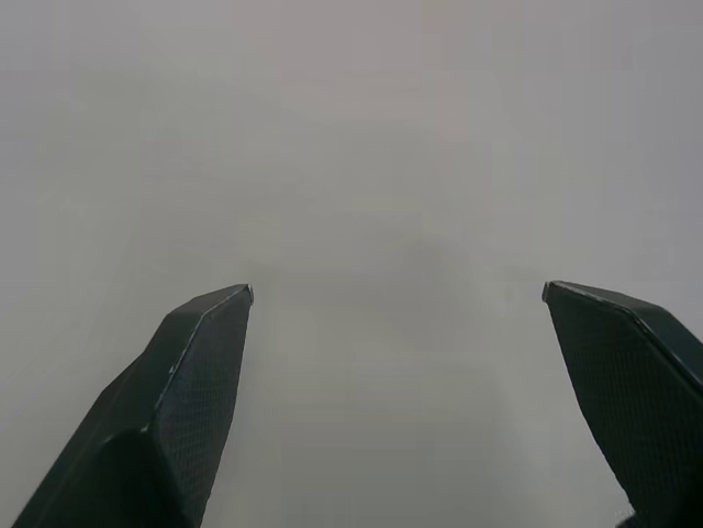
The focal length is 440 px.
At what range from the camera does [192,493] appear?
0.206 ft

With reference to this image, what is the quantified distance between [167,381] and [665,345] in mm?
72

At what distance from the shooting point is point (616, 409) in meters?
0.071

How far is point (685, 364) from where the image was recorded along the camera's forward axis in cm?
5.9

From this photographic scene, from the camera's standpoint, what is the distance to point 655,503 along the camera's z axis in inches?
2.45

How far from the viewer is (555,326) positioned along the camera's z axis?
0.311 feet

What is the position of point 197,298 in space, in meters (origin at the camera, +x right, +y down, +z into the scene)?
(-0.030, 0.006, 0.084)

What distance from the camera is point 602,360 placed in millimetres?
76

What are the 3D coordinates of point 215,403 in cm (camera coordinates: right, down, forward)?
(-2.3, 2.3, 7.3)

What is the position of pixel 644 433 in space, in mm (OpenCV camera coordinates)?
(45, 26, 65)

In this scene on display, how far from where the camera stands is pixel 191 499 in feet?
0.205

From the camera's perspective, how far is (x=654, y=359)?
63mm

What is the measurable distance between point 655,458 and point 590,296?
2.9cm

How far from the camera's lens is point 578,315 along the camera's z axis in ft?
0.278

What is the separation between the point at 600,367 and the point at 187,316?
0.237 ft
